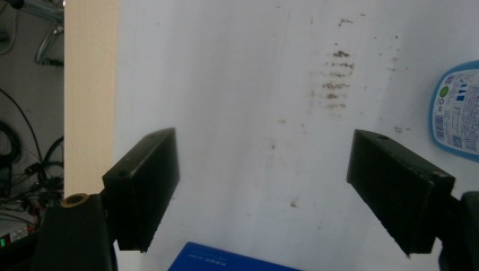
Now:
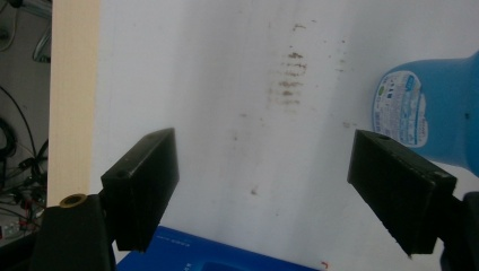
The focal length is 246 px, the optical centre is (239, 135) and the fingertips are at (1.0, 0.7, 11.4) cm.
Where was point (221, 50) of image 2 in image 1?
[257, 50]
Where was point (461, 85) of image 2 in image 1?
out of view
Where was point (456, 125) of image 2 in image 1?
out of view
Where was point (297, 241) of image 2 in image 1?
[342, 255]
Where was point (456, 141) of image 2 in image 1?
out of view
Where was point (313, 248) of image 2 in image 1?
[358, 264]
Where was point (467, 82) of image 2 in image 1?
out of view
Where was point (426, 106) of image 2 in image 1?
out of view
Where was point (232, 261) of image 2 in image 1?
out of view
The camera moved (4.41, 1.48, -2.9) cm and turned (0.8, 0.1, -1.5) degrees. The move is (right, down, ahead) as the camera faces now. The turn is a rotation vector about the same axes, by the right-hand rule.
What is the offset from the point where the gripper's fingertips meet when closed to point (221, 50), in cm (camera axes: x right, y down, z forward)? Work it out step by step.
In image 1: (257, 50)
Lens distortion: small
With the camera's turn undone = (257, 50) rotated by (-0.8, -0.1, 1.5) degrees = (259, 54)
Shift in x = 259 - 221 = 38 px
Pixels from centre = 259 - 239 = 20 px
Depth = (focal length · move right - pixels from centre · move ahead) / shift = (246 · 4.41 - 20 · (-2.9)) / 38 = (1084.86 - (-58)) / 38 = 1142.86 / 38 = 30.1 cm
Right of the camera = (x - centre x) · depth / focal length = (221 - 239) · 30.1 / 246 = -2.2 cm
Down from the camera = (y - centre y) · depth / focal length = (50 - 135) · 30.1 / 246 = -10.4 cm
Offset = (right, down, depth) - fingertips = (-2.2, -10.4, 30.1) - (1.0, 0.7, 11.4) = (-3.2, -11.1, 18.7) cm
Would the fingertips close on that exact spot? no
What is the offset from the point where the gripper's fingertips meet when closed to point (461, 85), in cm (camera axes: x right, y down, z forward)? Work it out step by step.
In image 1: out of view, so can't triangulate
Depth ≈ 14.9 cm
Right of the camera ≈ 13.6 cm
Down from the camera ≈ -3.1 cm
Offset = (right, down, depth) - fingertips = (13.6, -3.1, 14.9) - (1.0, 0.7, 11.4) = (12.6, -3.8, 3.5) cm
Would the fingertips close on that exact spot? no
